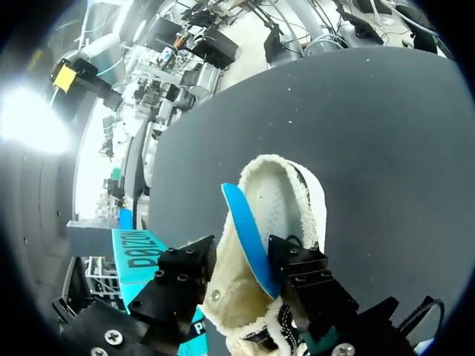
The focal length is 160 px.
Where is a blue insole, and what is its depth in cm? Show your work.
Location: (248, 241)
Endpoints: (240, 244), (261, 237)
Apparent size = sqrt((261 - 240)^2 + (244 - 237)^2) = 22 px
True size: about 1.5 cm
Distance from the camera = focal length * true size / apparent size = 160 * 1.5 / 22 = 10.9 cm
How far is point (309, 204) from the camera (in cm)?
10.2
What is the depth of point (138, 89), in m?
2.359
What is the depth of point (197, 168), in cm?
30.3
